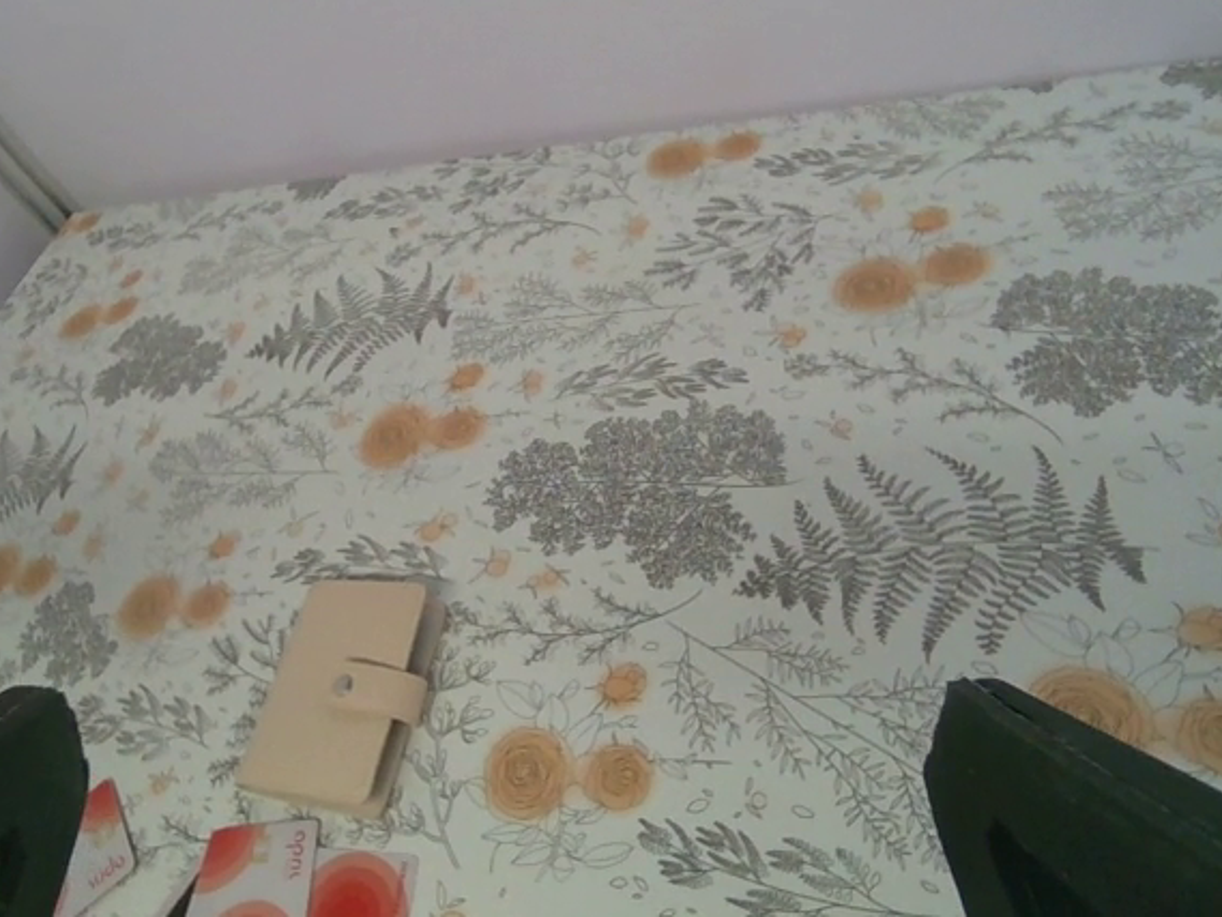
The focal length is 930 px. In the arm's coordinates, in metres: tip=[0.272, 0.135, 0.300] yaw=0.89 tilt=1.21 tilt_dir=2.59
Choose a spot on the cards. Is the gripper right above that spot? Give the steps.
Cards: pixel (269, 864)
Spot straight below the gripper: below the image
Error right in the image ~ -0.219 m
Error up in the image ~ 0.086 m
Image right, in the arm's axes = (cos(yaw), sin(yaw)) = (cos(0.89), sin(0.89)) = (0.629, 0.777)
Image up, in the arm's axes = (-sin(yaw), cos(yaw)) = (-0.777, 0.629)
Move = error right * image right + error up * image up = -0.219 * (0.629, 0.777) + 0.086 * (-0.777, 0.629) = (-0.205, -0.116) m
Goal = tip + move = (0.272, 0.135) + (-0.205, -0.116) = (0.067, 0.019) m
Length of the move = sqrt((-0.205)**2 + (-0.116)**2) = 0.236 m
Lined up (within 0.02 m)? 0.236 >= 0.02, so no
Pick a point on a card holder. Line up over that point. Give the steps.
Card holder: pixel (344, 720)
Spot straight below the gripper: below the image
Error right in the image ~ -0.180 m
Error up in the image ~ 0.140 m
Image right, in the arm's axes = (cos(yaw), sin(yaw)) = (cos(0.89), sin(0.89)) = (0.629, 0.777)
Image up, in the arm's axes = (-sin(yaw), cos(yaw)) = (-0.777, 0.629)
Move = error right * image right + error up * image up = -0.180 * (0.629, 0.777) + 0.140 * (-0.777, 0.629) = (-0.222, -0.052) m
Goal = tip + move = (0.272, 0.135) + (-0.222, -0.052) = (0.050, 0.083) m
Length of the move = sqrt((-0.222)**2 + (-0.052)**2) = 0.228 m
Already lined up (within 0.02 m)? 0.228 >= 0.02, so no
